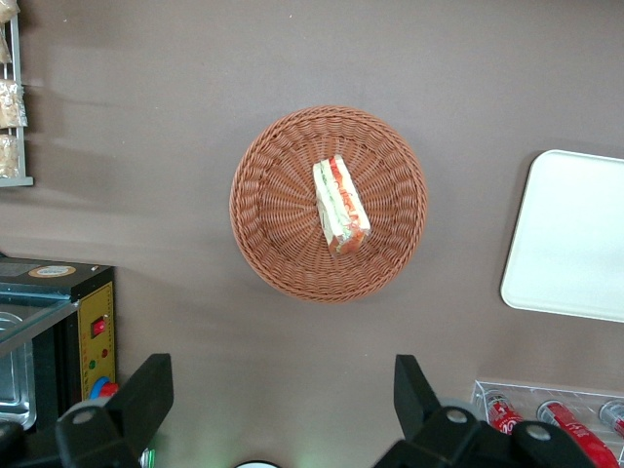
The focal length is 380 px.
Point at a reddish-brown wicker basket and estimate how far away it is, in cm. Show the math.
Position in the image: (263, 205)
Opposite edges: (229, 204), (426, 204)
Span in the image = 426 - 229 = 197 px
Real span: about 29.1 cm
Depth = focal length * real span / span in the image = 380 * 29.1 / 197 = 56.1 cm
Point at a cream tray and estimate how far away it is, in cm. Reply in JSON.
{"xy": [575, 234], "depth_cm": 61.6}
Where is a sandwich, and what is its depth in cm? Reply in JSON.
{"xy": [339, 205], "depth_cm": 51.2}
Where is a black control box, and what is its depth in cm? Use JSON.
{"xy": [58, 312], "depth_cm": 49.7}
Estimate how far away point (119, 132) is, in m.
0.592
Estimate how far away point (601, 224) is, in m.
0.613
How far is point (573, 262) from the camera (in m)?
0.626
